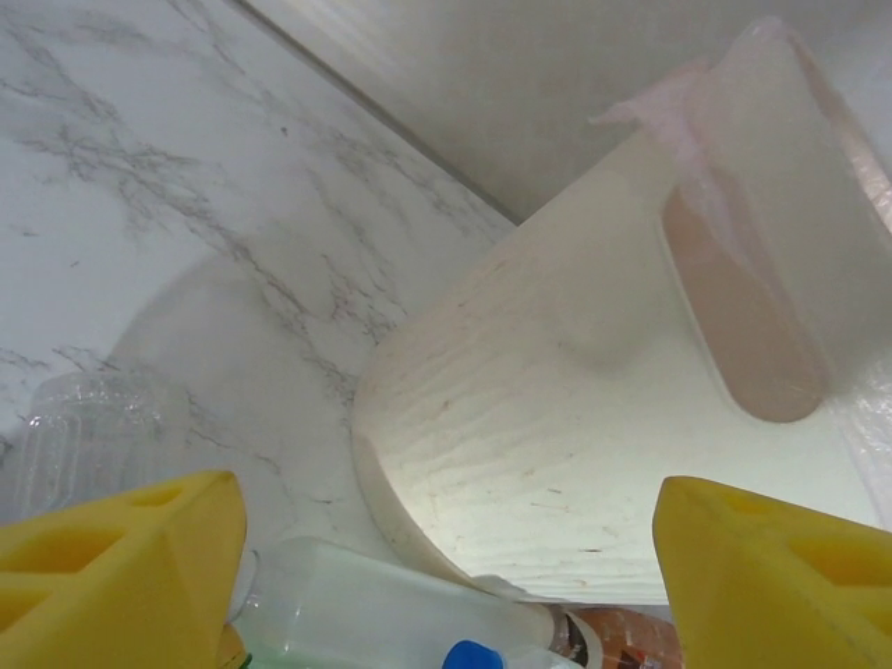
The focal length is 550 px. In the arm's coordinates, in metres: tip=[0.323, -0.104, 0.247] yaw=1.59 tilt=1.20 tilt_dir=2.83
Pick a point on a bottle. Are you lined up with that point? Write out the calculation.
Bottle: at (324, 606)
Going straight down, the gripper lands at: (113, 599)
Error right in the image ≈ 0.079 m
Error up in the image ≈ 0.000 m
Image right, in the arm's axes = (cos(yaw), sin(yaw)) = (cos(1.59), sin(1.59)) = (-0.019, 1.000)
Image up, in the arm's axes = (-sin(yaw), cos(yaw)) = (-1.000, -0.019)
Move = error right × image right + error up × image up = 0.079 × (-0.019, 1.000) + 0.000 × (-1.000, -0.019) = (-0.002, 0.079) m
Target = tip + move = (0.323, -0.104) + (-0.002, 0.079) = (0.321, -0.025) m
Length of the move = √((-0.002)² + 0.079²) = 0.079 m
Lined up (within 0.02 m)? 0.079 ≥ 0.02, so no
